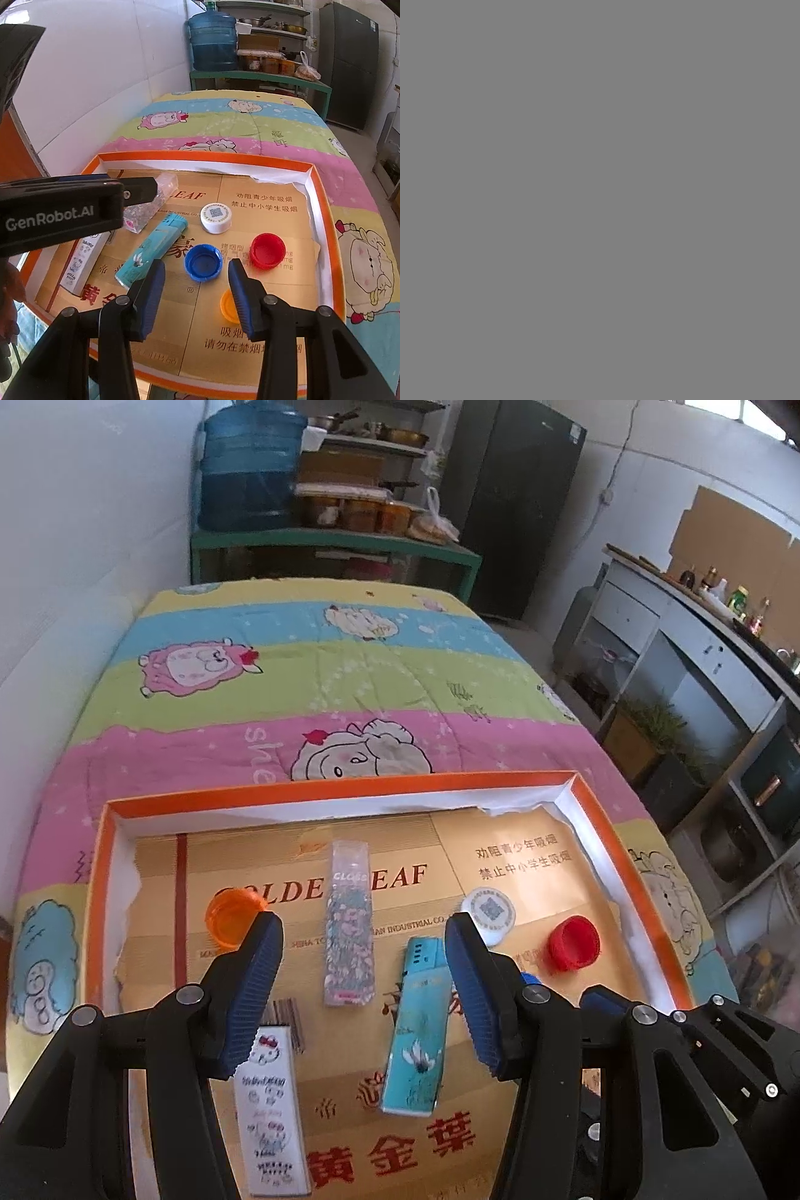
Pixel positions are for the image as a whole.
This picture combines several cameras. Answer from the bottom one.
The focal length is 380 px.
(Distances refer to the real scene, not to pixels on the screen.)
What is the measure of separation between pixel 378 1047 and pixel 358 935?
0.053m

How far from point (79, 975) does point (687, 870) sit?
1447mm

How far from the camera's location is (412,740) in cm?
28.3

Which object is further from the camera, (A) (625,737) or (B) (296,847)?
(A) (625,737)

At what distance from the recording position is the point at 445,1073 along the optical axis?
0.452 ft

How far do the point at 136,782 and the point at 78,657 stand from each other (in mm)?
183

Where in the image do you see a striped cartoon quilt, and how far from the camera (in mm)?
[312,671], 323 mm

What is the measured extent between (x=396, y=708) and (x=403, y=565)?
195.4 cm

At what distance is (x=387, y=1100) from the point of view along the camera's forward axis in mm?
118

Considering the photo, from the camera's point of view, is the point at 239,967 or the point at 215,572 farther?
the point at 215,572

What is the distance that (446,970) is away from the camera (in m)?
0.156

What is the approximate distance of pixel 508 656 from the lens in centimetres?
45.9

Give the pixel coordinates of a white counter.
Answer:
[700, 647]

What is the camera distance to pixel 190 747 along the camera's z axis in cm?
23.2

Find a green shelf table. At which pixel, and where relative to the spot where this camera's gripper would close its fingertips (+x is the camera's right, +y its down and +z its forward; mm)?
(340, 540), offset (-130, -733, 700)

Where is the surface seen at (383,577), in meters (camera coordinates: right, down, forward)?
(-0.051, -1.021, 1.523)

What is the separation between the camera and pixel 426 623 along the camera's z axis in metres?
0.465

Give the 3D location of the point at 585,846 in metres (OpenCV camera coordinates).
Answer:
(0.134, 0.031, 0.249)

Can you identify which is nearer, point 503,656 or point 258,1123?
point 258,1123

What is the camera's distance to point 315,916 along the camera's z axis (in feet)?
0.573
